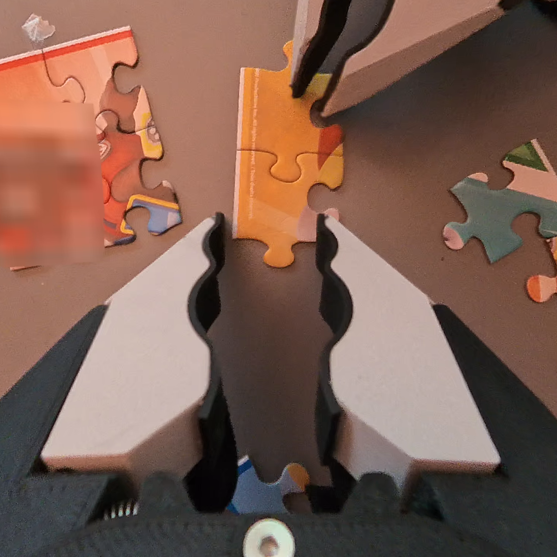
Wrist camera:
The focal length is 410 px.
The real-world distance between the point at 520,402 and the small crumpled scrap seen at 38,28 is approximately 7.6 inches.
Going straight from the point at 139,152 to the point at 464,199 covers 4.9 inches.
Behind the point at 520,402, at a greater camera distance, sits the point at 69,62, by 3.1 inches.
